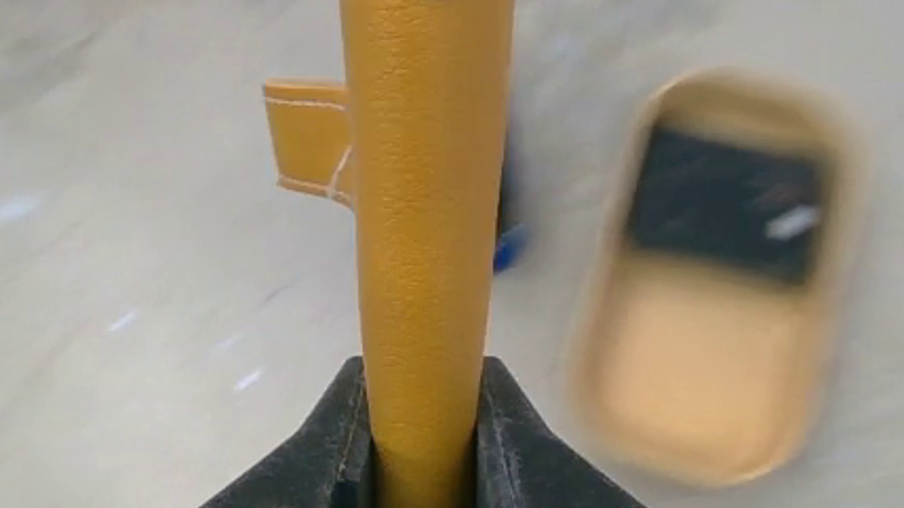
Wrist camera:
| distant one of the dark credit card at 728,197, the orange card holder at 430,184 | dark credit card |
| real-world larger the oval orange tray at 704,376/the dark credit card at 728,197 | oval orange tray |
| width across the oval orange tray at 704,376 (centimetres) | 10.6 |
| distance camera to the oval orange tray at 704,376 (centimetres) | 42.4 |
